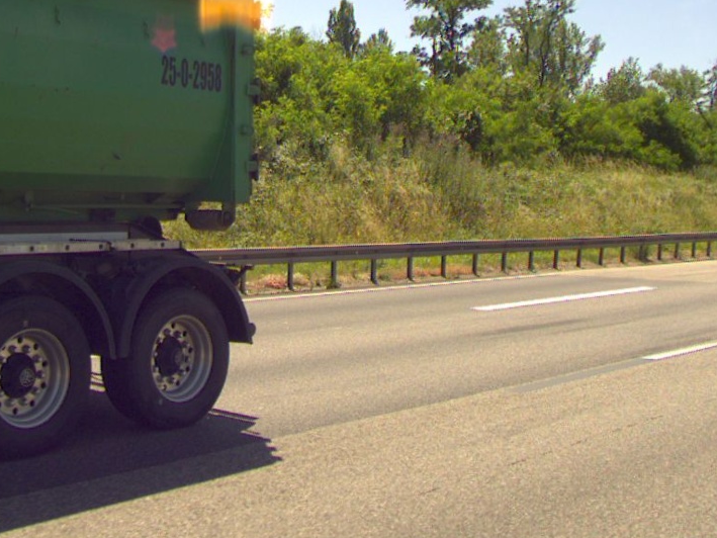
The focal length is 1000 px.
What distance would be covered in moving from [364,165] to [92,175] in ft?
70.1

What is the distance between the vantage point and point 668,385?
9.17 meters

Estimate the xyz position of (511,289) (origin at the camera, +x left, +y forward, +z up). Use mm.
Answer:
(-2633, 18941, -333)

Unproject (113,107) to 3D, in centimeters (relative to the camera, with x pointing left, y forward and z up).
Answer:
(162, 650, 103)

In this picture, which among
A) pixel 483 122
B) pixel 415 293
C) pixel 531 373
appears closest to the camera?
pixel 531 373

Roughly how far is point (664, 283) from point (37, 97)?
16.4 meters

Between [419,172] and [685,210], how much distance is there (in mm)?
14838

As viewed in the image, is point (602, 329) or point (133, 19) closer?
point (133, 19)

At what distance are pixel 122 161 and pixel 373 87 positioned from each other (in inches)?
1030

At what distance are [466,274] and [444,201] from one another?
7.68 meters

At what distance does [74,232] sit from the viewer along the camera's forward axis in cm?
687

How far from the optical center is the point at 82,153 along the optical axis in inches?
253

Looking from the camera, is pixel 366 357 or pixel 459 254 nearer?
pixel 366 357

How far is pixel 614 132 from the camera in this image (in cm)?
5579

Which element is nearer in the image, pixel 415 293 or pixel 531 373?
pixel 531 373

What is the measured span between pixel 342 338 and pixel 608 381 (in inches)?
131

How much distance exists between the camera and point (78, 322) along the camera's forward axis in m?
6.42

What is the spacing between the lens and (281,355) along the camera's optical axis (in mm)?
10352

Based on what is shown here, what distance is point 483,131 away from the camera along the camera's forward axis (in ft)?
122

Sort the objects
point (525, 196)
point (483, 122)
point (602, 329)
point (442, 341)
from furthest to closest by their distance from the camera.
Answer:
point (483, 122) → point (525, 196) → point (602, 329) → point (442, 341)

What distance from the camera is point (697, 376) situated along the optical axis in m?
9.76

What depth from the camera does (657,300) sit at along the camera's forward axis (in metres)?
17.2

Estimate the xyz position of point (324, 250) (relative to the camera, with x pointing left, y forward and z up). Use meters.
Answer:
(0.71, 19.99, 0.35)
